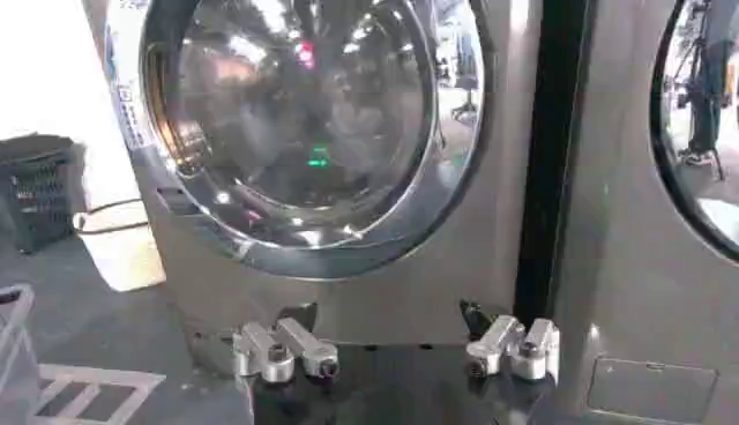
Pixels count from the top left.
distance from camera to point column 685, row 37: 19.6 in.
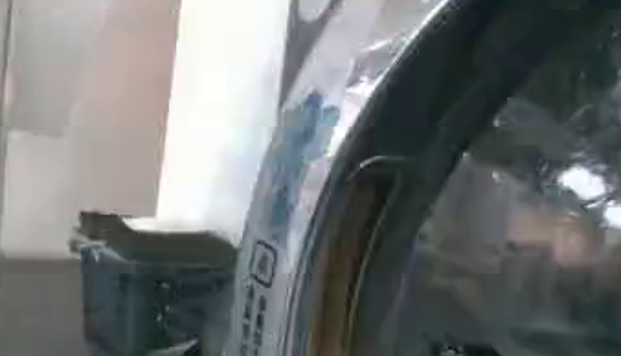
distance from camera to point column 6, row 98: 52.4 in.
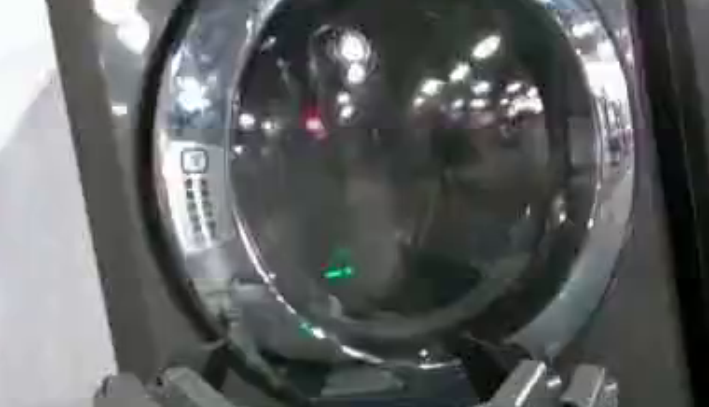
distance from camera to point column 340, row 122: 26.4 in.
